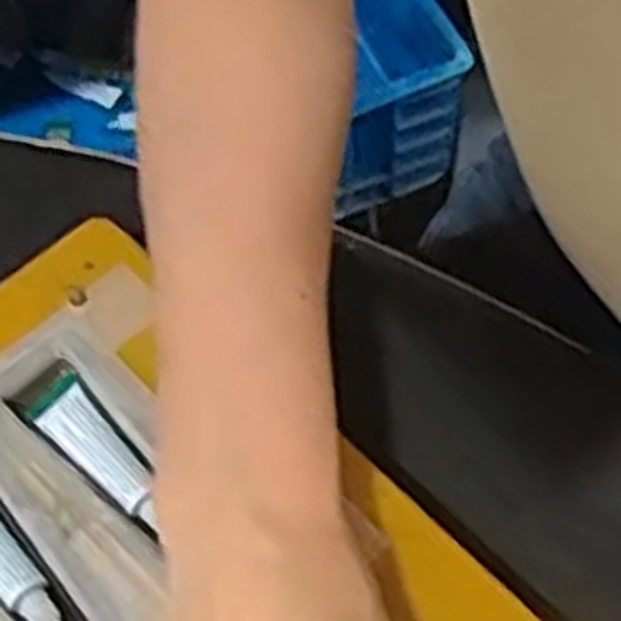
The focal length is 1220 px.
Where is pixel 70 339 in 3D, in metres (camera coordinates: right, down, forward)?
(-0.077, 0.010, 0.401)

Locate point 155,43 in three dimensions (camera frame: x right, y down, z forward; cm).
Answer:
(-4.6, -8.0, 37.3)

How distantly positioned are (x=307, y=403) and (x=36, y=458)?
0.107 meters

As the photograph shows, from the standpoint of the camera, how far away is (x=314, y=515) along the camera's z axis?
308 mm

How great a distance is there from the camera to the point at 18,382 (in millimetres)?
398

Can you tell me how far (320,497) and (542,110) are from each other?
0.123 meters

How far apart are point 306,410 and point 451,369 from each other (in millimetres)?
144

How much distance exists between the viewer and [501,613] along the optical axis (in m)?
0.352

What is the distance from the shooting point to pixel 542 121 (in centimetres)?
34.3

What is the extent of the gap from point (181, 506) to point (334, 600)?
1.81 inches

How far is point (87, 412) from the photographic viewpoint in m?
0.392

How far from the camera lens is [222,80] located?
36.4cm

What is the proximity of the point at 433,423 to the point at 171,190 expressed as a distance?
0.451 ft

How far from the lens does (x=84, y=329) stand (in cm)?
40.3

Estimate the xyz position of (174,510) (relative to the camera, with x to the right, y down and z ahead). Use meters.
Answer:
(-0.034, 0.051, 0.312)

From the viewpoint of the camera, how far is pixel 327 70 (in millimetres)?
370

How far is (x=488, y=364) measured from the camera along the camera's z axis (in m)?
0.451

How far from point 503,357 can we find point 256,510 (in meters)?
0.172
